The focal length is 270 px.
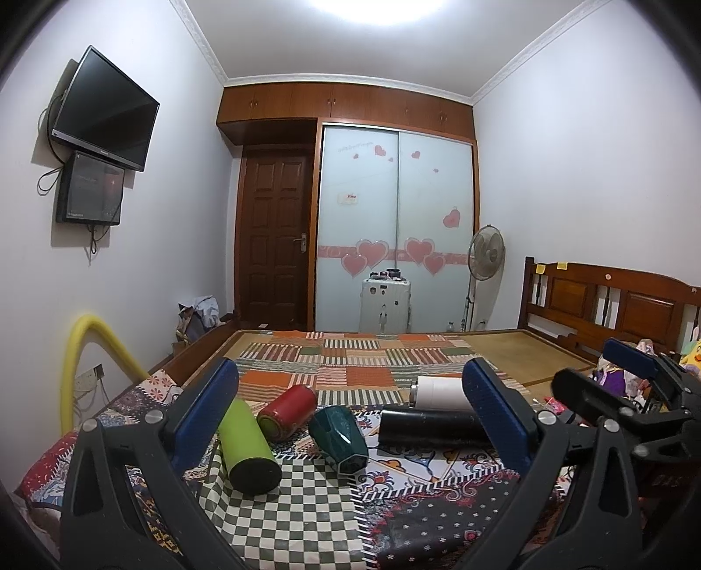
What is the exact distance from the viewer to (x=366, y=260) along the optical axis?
234.1 centimetres

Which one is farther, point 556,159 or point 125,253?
point 556,159

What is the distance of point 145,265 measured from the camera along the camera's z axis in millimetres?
1303

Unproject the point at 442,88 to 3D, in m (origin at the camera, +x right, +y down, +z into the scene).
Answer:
(0.915, -1.942, 2.079)

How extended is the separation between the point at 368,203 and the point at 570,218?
1.634m

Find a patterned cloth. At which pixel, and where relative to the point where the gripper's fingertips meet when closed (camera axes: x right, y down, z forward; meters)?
(307, 509), offset (-0.050, 0.226, 0.094)

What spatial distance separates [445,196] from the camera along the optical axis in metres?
2.309

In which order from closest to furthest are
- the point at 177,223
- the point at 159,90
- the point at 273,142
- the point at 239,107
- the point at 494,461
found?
the point at 494,461 → the point at 159,90 → the point at 177,223 → the point at 239,107 → the point at 273,142

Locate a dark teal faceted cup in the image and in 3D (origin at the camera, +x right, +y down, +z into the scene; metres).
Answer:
[340, 439], at (-0.014, 0.199, 0.301)

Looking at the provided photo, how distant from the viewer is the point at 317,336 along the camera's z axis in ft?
4.780

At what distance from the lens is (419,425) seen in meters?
0.336

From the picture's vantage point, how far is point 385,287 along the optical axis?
78.33 inches

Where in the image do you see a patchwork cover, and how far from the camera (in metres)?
[359,364], 1.121 metres

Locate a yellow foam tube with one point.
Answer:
(69, 365)

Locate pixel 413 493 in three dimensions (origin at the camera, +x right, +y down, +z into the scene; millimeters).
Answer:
(78, 261, 252)

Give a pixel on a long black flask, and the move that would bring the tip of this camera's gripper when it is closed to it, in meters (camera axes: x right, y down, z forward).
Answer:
(432, 428), offset (0.116, 0.172, 0.200)

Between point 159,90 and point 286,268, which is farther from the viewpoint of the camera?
point 286,268

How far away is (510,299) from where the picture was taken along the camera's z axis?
1863 millimetres

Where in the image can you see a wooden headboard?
(613, 307)

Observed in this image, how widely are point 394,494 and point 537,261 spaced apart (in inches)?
72.23

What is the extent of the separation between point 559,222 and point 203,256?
9.301 ft

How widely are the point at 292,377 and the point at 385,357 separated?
0.447 metres

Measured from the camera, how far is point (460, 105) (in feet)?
7.185
